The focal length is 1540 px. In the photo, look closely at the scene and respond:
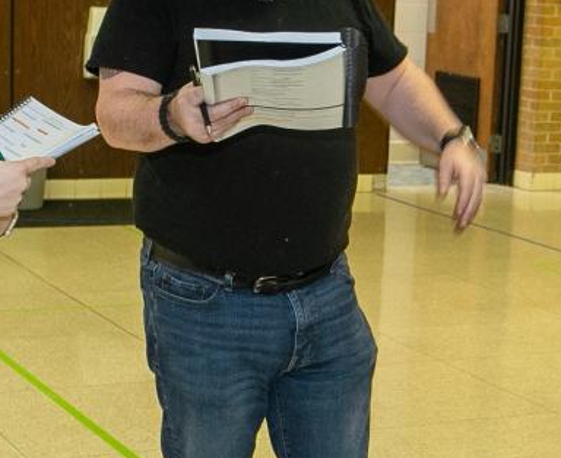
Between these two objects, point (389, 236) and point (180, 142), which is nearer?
point (180, 142)

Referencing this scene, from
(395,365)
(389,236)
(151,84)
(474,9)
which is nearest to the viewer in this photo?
(151,84)

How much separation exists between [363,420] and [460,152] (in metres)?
0.52

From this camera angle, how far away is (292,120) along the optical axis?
8.17 feet

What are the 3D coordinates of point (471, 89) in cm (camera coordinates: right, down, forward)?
(139, -101, 1141)

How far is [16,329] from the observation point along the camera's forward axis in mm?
6153

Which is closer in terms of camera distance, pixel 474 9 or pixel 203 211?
pixel 203 211

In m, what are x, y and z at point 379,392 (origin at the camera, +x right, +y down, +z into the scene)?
(0.34, 0.57, 5.38)

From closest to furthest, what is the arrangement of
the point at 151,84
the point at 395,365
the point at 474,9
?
the point at 151,84
the point at 395,365
the point at 474,9

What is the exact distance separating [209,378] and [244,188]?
34 centimetres

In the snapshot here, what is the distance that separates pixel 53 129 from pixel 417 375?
11.7 feet

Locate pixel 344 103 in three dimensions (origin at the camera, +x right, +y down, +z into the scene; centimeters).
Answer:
(10, -20, 254)

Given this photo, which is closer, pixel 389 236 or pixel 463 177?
pixel 463 177

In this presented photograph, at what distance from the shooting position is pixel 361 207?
9.91 m

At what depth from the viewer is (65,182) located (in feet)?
32.4

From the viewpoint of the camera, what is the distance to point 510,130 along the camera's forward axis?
11260 mm

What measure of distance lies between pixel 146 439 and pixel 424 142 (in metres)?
2.11

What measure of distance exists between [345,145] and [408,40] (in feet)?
30.8

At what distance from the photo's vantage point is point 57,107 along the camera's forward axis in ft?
31.9

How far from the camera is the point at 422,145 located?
290 cm

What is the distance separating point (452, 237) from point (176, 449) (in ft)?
19.7

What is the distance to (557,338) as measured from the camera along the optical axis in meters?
6.35

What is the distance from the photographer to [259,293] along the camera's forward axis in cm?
272
